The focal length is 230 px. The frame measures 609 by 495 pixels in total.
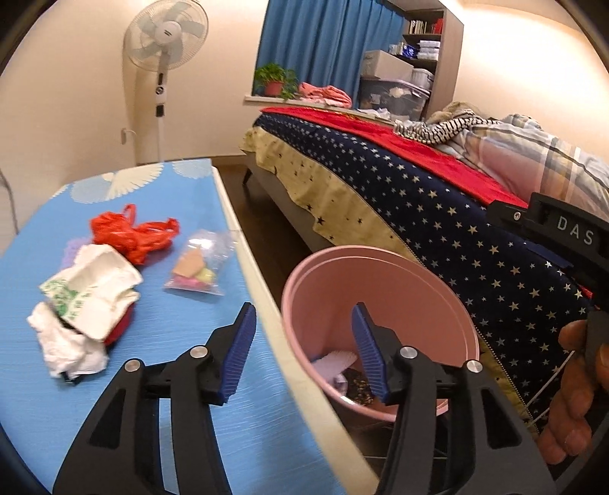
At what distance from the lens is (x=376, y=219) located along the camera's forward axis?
0.401m

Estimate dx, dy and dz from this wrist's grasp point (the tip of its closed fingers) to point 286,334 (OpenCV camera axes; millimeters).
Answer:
(-16, 41, 67)

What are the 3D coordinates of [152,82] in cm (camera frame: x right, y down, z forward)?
(-92.0, -100.2, 92.0)

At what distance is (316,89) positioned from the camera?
1.570 m

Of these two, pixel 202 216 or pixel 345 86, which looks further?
pixel 345 86

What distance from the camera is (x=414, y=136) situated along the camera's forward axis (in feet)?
2.464

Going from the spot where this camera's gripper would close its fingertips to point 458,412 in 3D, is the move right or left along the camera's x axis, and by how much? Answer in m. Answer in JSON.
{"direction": "right", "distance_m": 0.050}

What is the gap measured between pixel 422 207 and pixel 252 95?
1.557m

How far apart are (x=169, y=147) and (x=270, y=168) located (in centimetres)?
92.0

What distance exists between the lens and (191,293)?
0.700ft

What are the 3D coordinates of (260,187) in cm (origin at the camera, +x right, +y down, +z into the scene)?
(-25.4, -35.0, 130.3)

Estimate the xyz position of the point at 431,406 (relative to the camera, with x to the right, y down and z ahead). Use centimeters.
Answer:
(3.6, 4.5, 4.8)

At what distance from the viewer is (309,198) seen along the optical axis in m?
0.597

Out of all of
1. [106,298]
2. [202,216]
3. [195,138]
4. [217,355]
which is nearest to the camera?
[217,355]

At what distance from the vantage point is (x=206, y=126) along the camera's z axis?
4.199 ft

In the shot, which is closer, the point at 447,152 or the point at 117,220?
the point at 117,220

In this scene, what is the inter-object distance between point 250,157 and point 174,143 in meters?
0.617

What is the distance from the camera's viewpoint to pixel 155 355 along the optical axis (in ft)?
0.496

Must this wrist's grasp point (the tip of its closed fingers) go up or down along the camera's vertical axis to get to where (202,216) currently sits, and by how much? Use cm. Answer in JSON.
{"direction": "up", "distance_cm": 8.3}

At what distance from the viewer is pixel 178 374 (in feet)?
0.199

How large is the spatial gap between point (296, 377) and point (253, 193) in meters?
1.192

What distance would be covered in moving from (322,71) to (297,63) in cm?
27.1

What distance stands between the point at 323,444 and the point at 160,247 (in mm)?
252

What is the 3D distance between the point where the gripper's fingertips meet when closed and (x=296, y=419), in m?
0.084

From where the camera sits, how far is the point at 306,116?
26.14 inches

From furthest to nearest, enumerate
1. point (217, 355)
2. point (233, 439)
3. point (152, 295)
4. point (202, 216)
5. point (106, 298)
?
point (202, 216)
point (152, 295)
point (106, 298)
point (233, 439)
point (217, 355)

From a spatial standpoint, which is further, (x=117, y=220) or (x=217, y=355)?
(x=117, y=220)
